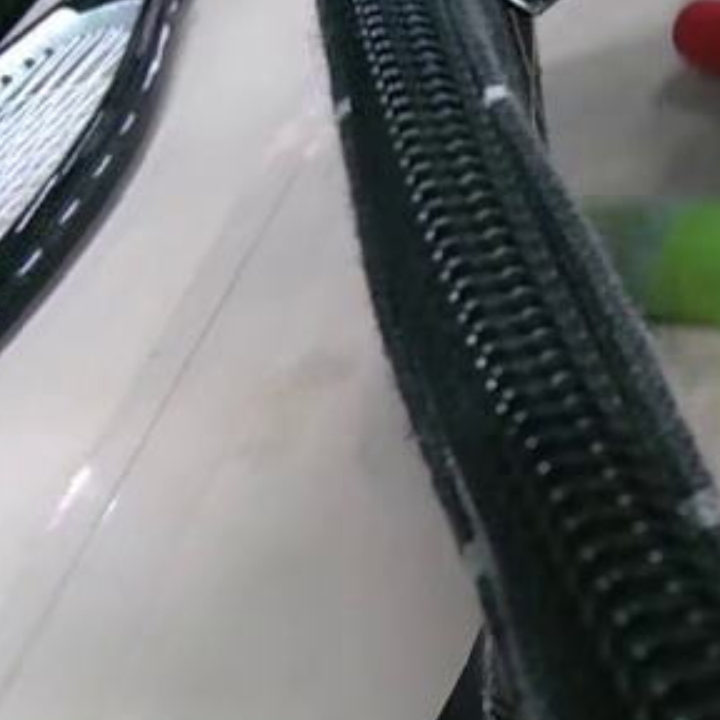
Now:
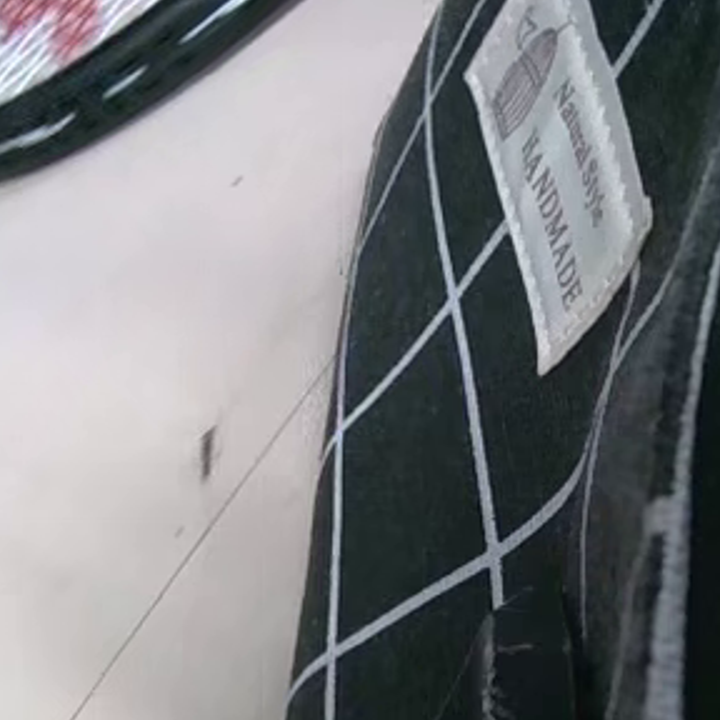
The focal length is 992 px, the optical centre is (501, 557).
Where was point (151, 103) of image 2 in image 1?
out of view
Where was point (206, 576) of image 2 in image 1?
out of view
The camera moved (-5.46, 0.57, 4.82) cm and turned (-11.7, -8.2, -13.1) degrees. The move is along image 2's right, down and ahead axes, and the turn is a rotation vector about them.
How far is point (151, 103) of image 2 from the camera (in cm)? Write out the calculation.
Match in image 1: out of view, so can't triangulate
Estimated depth ≈ 31.1 cm
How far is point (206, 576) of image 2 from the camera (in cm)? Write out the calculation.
Match in image 1: out of view, so can't triangulate
Estimated depth ≈ 18.5 cm
